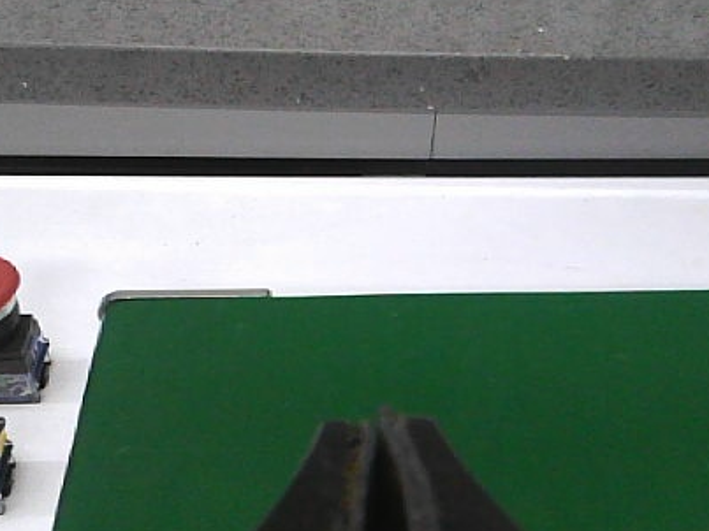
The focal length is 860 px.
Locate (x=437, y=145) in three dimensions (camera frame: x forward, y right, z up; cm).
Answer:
(58.7, 5.6, 8.2)

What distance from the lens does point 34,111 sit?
557 millimetres

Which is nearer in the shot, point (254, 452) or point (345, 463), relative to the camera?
point (345, 463)

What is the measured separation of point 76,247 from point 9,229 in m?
0.047

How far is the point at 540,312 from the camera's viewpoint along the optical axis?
40.7cm

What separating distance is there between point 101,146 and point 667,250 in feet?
1.231

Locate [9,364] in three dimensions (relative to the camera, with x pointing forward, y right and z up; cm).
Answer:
(42.6, -16.8, -4.9)

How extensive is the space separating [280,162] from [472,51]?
15.2 cm

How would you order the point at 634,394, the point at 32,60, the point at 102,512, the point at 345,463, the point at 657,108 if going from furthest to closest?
1. the point at 657,108
2. the point at 32,60
3. the point at 634,394
4. the point at 102,512
5. the point at 345,463

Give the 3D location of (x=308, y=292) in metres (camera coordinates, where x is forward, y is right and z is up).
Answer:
(0.511, -0.027, -0.016)

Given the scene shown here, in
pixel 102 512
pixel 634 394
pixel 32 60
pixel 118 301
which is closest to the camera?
pixel 102 512

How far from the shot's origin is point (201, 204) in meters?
0.566

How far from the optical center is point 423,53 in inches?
20.76

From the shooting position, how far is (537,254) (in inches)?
21.26

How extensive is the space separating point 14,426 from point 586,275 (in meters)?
0.334

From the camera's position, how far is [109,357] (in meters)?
0.383

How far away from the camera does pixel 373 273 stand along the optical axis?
1.722 ft

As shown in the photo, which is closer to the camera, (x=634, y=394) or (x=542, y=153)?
(x=634, y=394)

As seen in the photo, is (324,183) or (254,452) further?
(324,183)

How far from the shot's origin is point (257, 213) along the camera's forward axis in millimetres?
562

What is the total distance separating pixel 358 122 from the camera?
567mm

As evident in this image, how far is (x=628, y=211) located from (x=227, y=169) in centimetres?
27.2

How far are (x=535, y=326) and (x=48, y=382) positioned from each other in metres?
0.254
